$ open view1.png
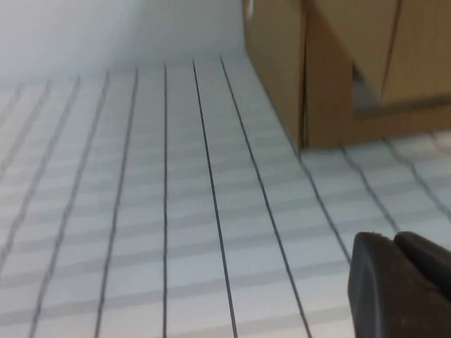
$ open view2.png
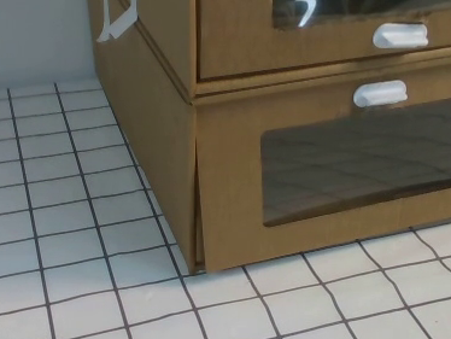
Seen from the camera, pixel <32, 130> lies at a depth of 0.686 metres.
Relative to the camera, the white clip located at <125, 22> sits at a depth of 0.572 metres.
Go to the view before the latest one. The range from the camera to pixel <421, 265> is 0.094 metres.
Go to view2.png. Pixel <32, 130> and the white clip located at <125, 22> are 0.171 metres apart.
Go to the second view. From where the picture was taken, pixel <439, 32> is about 0.489 metres away.
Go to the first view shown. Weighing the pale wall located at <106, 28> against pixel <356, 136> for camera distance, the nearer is pixel <356, 136>.
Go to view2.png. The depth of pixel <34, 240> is 0.551 metres.
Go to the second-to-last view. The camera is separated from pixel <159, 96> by 0.621 metres.
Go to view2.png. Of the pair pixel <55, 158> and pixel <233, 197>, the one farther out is pixel <55, 158>.
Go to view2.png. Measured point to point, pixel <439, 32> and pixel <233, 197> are 0.174 metres apart.
